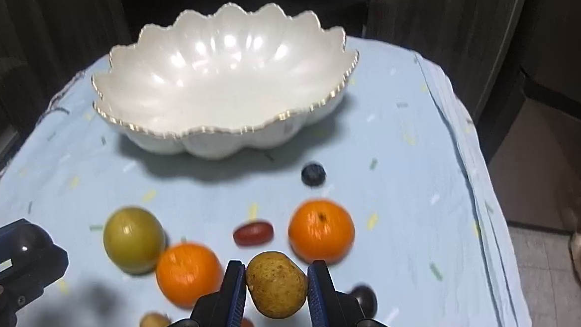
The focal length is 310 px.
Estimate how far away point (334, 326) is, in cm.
8.1
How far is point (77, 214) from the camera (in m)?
0.246
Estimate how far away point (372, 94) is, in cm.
34.5
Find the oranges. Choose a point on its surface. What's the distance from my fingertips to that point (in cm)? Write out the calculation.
Where the fingertips would meet: pixel (279, 271), depth: about 12.9 cm
Oranges: pixel (322, 232), depth: about 19.8 cm
Ahead = object depth - fingertip depth = 19.8 - 12.9 = 6.9 cm
Right of the fingertips: about 2.8 cm
Down from the fingertips: about -0.7 cm
Distance = sqrt(ahead^2 + right^2 + down^2) = sqrt(6.9^2 + 2.8^2 + (-0.7)^2) = 7.5 cm
